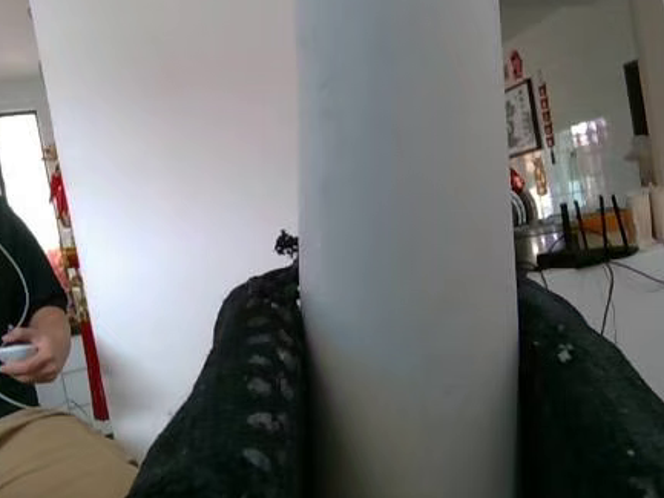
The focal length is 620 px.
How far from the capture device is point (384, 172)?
71mm

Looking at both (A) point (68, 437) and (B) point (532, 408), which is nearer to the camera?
(B) point (532, 408)

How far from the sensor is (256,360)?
0.068 metres

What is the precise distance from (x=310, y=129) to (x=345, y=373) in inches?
1.17

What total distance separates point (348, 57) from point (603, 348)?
0.045 metres

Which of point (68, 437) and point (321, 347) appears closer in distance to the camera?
point (321, 347)

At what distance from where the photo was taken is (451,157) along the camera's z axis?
2.81 inches

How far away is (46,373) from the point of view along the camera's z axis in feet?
3.593

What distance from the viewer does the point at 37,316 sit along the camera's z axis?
120.6 centimetres

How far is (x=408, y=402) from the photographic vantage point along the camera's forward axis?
0.071 meters

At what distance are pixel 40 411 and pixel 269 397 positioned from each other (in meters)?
1.173

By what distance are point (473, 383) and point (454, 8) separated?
4.4cm

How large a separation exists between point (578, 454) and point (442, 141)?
0.036 m

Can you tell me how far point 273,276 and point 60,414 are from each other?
115.4cm

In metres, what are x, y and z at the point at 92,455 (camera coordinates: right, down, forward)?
(-0.397, 0.345, 1.033)

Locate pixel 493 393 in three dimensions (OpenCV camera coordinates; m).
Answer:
(0.019, 0.017, 0.072)

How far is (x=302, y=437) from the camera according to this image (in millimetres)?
71

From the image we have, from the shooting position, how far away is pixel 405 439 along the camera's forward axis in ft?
0.232

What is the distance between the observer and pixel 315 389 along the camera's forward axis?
76mm

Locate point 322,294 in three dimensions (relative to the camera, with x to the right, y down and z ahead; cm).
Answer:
(-0.1, 0.6, 7.6)
